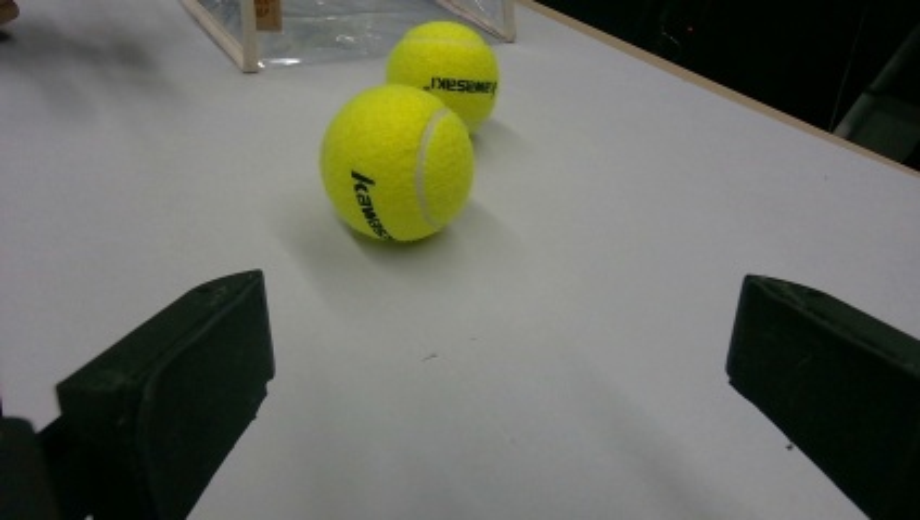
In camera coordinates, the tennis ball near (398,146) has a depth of 0.18 m.
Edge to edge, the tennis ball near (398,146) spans 0.06 m.
